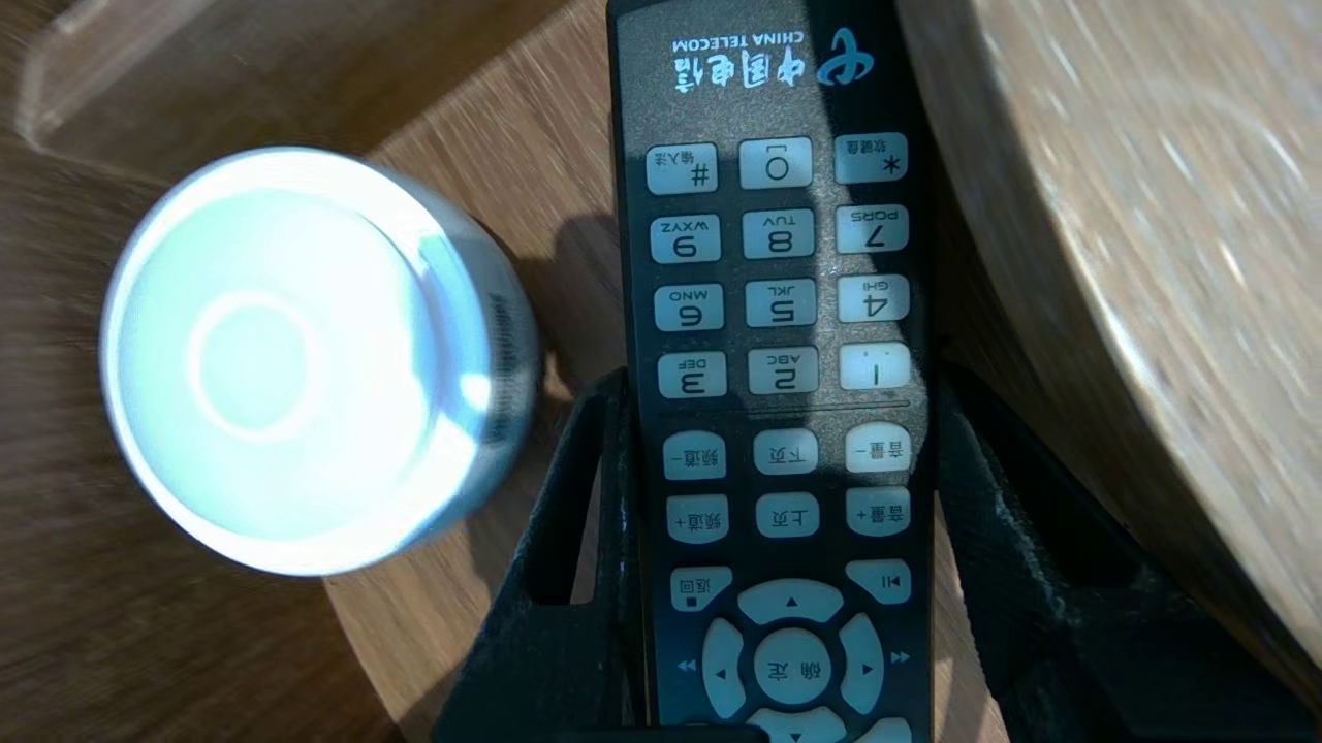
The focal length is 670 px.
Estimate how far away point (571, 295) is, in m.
0.177
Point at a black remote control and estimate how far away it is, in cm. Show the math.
Position in the image: (773, 158)
Edge pixels: (631, 376), (930, 364)
Apparent size = sqrt((930 - 631)**2 + (376 - 364)**2) = 299 px
Actual size ~ 4.5 cm
Distance = focal length * actual size / apparent size = 670 * 4.5 / 299 = 10.1 cm
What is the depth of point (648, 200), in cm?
9.8
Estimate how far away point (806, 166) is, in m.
0.096
